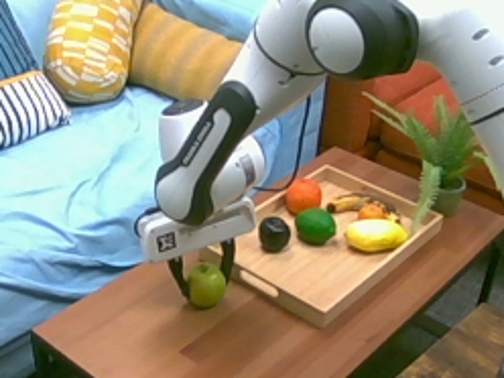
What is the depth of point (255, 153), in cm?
117.8
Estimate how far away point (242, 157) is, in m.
1.163
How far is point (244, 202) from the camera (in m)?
1.320
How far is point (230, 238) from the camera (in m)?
1.363
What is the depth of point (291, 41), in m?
0.953
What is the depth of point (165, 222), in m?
1.290
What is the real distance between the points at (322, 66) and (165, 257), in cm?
46.5
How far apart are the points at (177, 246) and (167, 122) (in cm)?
21.9
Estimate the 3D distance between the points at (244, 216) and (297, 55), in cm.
42.4
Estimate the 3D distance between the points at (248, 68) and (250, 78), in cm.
1.3
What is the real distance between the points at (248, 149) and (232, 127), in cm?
15.4
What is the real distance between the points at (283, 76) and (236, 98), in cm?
6.4
